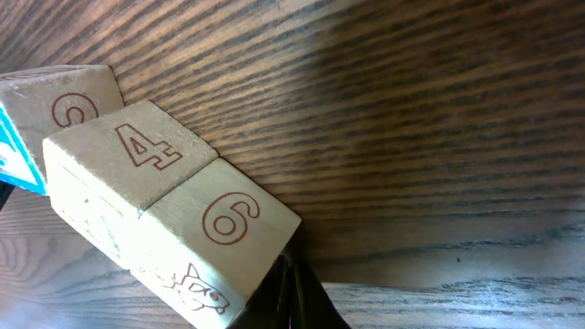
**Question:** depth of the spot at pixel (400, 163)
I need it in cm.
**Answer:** approx. 6.6 cm

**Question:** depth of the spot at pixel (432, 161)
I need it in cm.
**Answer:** approx. 6.3 cm

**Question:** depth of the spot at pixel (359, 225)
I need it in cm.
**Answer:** approx. 7.9 cm

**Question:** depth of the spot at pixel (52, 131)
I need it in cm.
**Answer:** approx. 8.3 cm

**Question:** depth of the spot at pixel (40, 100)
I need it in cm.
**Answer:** approx. 8.0 cm

